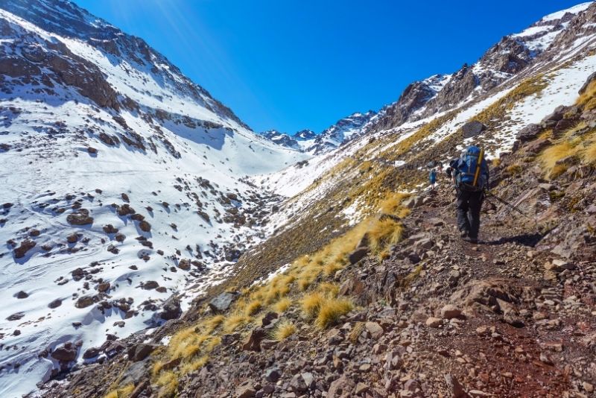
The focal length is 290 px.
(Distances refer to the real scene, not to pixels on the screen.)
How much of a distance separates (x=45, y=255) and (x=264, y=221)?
20430 mm

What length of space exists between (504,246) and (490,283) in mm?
1838

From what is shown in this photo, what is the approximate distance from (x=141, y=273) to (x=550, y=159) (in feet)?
75.1

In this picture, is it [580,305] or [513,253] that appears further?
[513,253]

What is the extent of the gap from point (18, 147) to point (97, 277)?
22.9 metres

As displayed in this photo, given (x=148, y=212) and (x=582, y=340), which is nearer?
(x=582, y=340)

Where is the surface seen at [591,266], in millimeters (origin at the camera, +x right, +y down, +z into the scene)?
(4353, 1001, 4262)

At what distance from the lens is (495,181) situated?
9648mm

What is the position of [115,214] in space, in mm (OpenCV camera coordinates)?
(-16666, 1392, 26156)

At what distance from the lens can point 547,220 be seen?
593 centimetres

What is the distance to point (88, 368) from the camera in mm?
12656

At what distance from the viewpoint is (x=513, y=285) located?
449 centimetres

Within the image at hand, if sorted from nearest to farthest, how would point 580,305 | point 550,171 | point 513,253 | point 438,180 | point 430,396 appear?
1. point 430,396
2. point 580,305
3. point 513,253
4. point 550,171
5. point 438,180

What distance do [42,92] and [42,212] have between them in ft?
101

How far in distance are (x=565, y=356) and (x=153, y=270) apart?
22714 millimetres

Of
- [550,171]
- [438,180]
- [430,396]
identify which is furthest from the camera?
[438,180]

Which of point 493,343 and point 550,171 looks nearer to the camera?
point 493,343

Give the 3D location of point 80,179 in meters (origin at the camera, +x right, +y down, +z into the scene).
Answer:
(-21.91, -1.98, 28.86)

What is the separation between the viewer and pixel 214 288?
18281 millimetres

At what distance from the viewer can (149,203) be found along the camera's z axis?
30375 mm

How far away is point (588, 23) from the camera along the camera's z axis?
4906 centimetres

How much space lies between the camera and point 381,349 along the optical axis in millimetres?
4266

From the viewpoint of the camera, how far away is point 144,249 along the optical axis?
75.7ft
